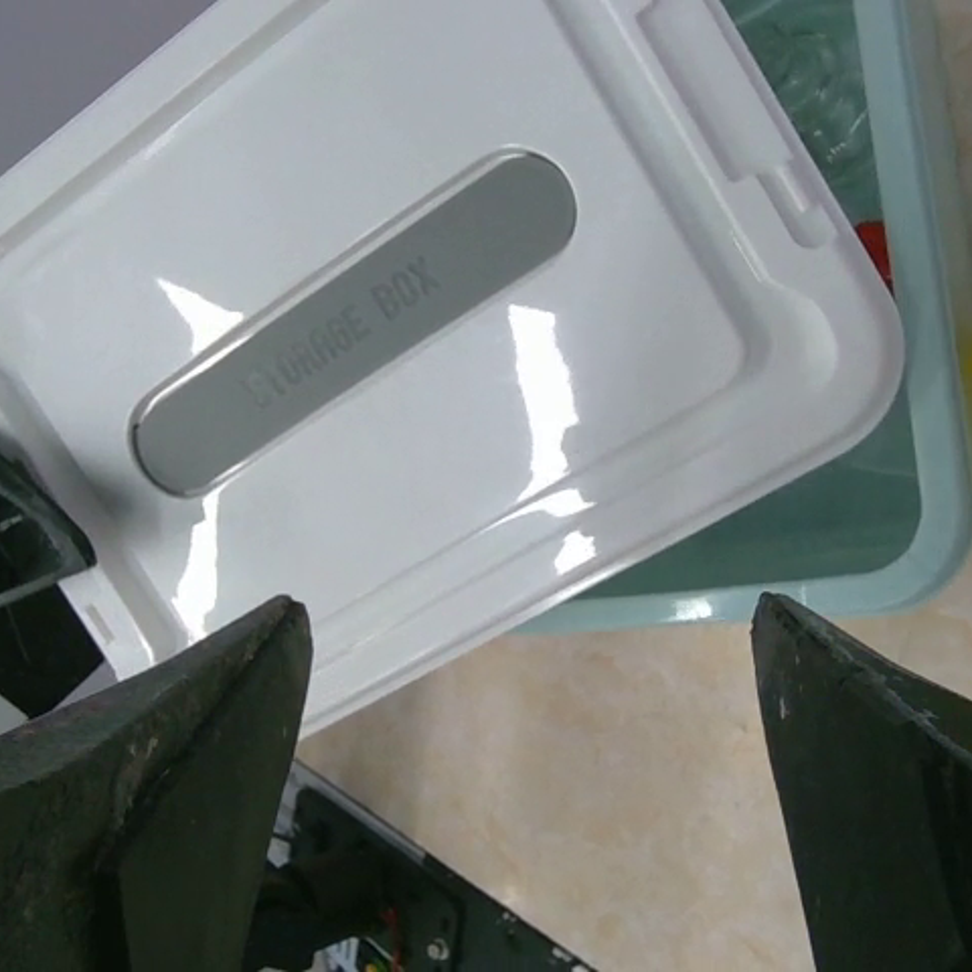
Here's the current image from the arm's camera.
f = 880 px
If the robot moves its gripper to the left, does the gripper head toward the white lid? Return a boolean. true
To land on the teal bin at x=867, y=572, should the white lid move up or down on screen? down
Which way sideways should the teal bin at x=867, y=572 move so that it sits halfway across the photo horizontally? left
